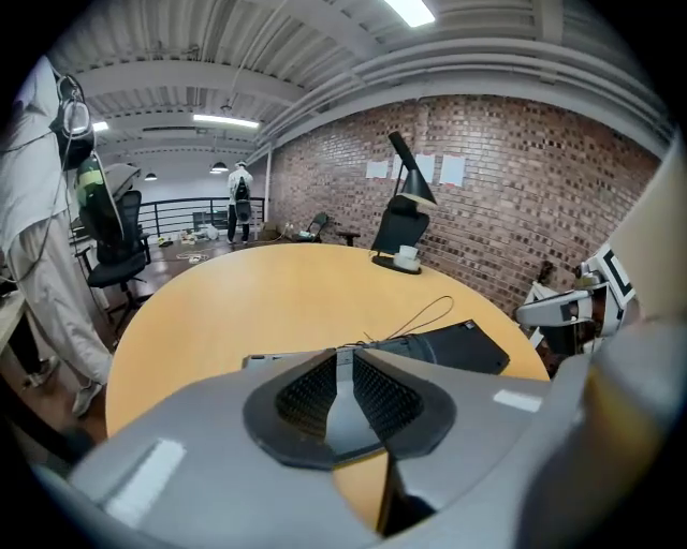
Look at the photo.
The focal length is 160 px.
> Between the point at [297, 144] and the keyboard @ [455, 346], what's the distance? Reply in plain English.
Looks like 410cm.
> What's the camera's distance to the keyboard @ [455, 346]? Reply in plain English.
The depth is 23cm.
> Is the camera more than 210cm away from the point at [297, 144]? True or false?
True.
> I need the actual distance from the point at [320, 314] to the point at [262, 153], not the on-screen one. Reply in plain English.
Roughly 570cm.
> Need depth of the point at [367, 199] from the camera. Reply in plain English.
The point at [367, 199] sits about 200cm away.
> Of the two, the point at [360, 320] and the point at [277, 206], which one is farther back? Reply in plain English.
The point at [277, 206] is further.
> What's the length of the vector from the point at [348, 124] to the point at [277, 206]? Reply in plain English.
Close to 270cm.
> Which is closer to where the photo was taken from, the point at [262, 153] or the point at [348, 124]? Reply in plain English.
the point at [348, 124]
